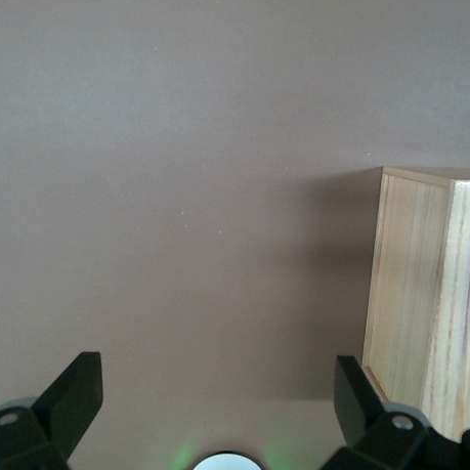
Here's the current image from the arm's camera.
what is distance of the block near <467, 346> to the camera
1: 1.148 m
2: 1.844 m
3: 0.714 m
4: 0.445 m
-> 4: 0.445 m
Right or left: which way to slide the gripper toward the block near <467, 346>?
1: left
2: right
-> 2: right
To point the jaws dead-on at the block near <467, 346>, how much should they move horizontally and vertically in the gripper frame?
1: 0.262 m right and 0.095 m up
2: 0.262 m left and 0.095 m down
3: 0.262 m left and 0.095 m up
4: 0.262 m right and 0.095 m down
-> 4: 0.262 m right and 0.095 m down
